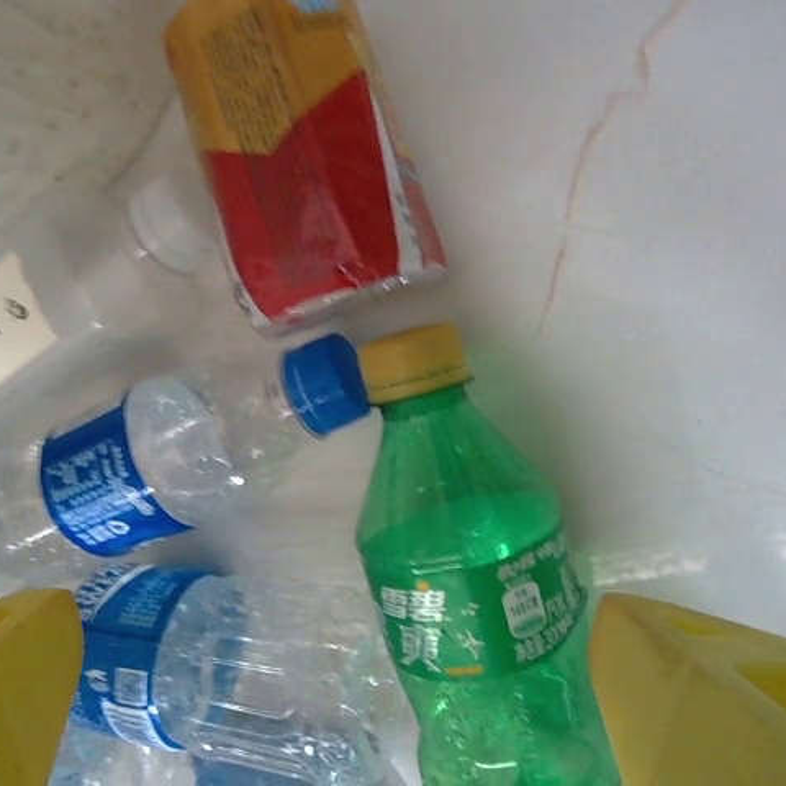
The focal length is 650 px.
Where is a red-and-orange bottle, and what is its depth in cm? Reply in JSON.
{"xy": [298, 156], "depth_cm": 16.4}
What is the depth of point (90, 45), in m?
0.189
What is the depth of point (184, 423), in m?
0.204
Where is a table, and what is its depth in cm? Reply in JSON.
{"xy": [724, 246], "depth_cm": 18.2}
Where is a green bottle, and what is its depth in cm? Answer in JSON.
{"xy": [470, 573], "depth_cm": 16.4}
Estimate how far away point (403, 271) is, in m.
0.167
